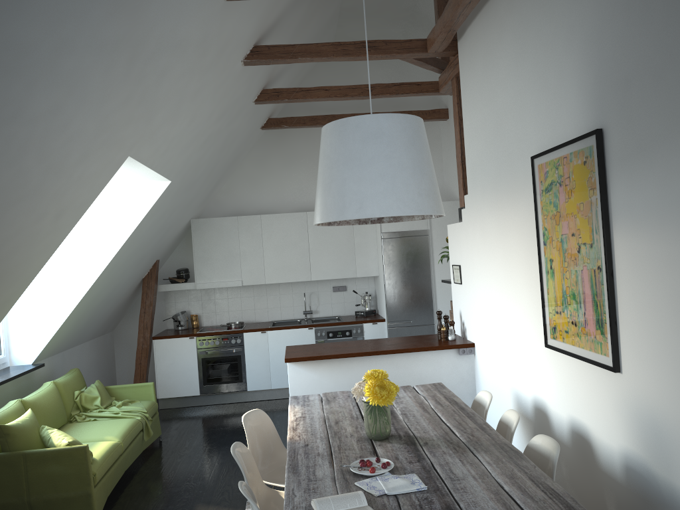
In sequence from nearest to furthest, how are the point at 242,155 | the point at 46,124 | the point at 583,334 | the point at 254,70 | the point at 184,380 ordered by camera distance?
the point at 46,124, the point at 583,334, the point at 254,70, the point at 184,380, the point at 242,155

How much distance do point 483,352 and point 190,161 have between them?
10.7 feet

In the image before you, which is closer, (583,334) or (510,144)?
(583,334)

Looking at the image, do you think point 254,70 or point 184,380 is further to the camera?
point 184,380

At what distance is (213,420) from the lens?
6665mm

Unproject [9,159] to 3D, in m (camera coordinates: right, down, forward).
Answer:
(-1.58, -0.46, 2.82)

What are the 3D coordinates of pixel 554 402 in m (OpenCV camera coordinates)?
(1.32, 0.91, 3.63)

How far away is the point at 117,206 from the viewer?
5577 mm

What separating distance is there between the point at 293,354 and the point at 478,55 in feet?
9.64

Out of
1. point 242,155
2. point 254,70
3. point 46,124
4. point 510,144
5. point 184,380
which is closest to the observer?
point 46,124

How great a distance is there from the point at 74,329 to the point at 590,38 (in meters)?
5.39

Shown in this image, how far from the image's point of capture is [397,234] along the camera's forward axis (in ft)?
24.6

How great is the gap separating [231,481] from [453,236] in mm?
2955

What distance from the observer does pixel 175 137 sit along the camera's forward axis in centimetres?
484

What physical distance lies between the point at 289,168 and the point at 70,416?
4.25 metres

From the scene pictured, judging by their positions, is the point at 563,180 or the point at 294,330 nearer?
the point at 563,180

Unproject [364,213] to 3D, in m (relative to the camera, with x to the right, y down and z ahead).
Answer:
(0.12, -0.20, 2.80)

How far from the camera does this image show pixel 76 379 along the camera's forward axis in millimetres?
5677

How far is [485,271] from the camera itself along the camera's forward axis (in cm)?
477

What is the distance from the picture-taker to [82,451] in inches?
157

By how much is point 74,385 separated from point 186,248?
2.85 metres

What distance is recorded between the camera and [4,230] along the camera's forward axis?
10.7 ft

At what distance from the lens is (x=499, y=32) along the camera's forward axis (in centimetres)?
412
